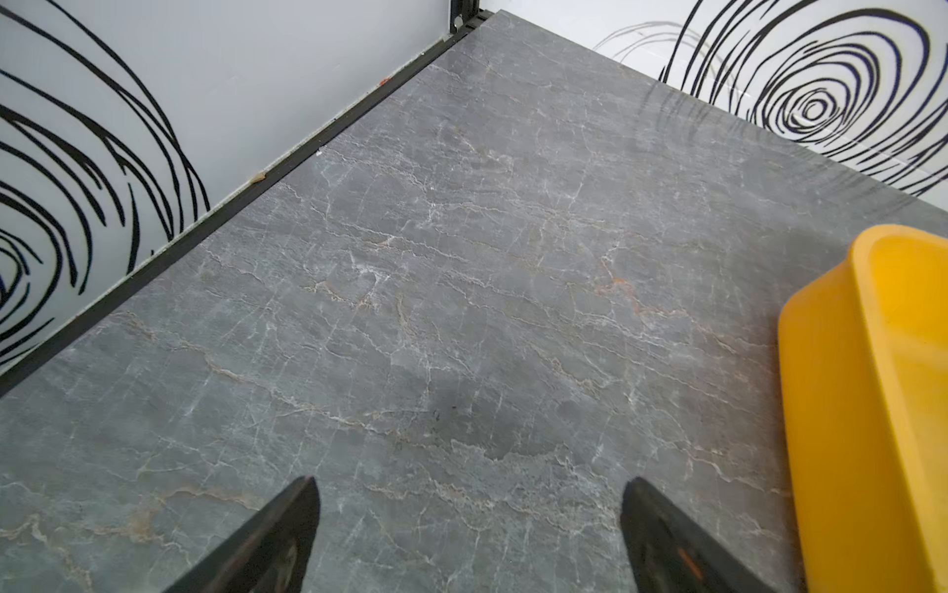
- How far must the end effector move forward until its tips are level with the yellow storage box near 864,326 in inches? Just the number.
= 3
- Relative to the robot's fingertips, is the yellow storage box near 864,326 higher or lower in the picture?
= higher
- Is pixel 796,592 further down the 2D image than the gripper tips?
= yes
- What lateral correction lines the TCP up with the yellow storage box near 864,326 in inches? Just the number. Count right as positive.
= +8
